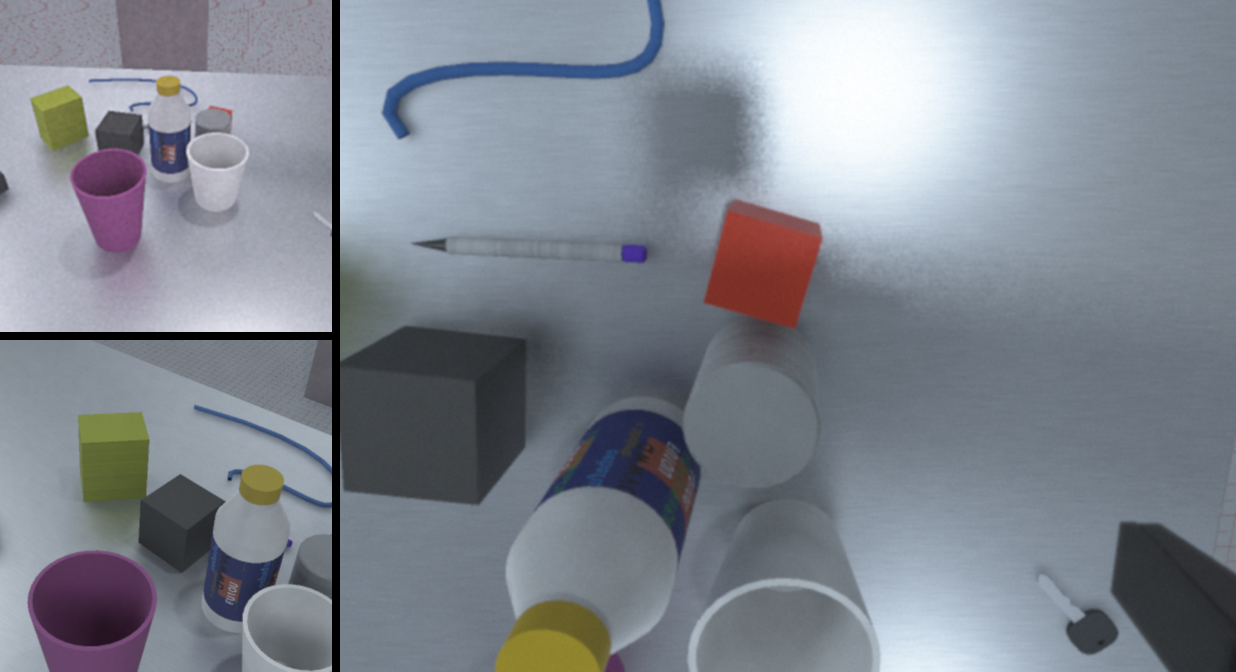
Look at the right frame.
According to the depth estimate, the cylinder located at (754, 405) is 26.6 centimeters from the camera.
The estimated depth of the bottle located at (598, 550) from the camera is 23.1 centimeters.
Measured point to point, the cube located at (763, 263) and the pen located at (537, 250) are 10.0 centimeters apart.
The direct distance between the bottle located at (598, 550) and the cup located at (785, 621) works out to 14.3 centimeters.
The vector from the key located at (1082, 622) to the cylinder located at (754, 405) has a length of 22.1 centimeters.
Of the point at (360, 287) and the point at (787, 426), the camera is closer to the point at (787, 426).
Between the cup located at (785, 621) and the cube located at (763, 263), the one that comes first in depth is the cube.
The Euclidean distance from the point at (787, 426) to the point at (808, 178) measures 10.6 centimeters.
